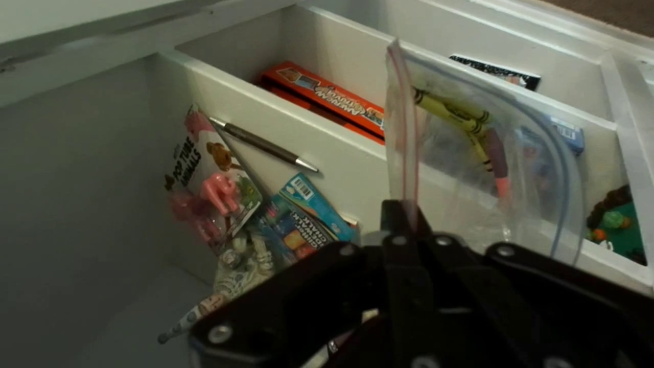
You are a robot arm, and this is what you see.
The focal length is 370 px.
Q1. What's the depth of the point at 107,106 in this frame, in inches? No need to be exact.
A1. It's 16 in away.

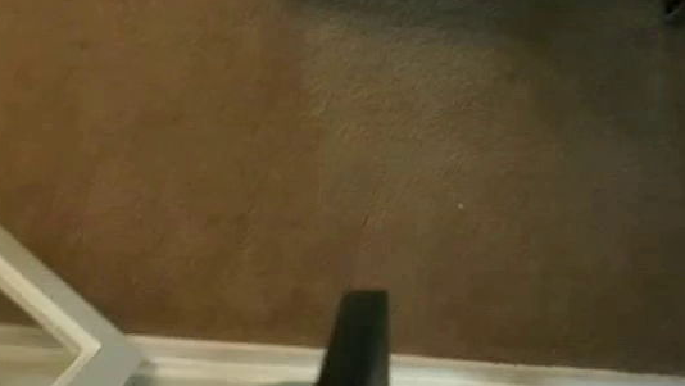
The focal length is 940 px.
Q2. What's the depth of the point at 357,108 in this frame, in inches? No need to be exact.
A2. It's 52 in away.

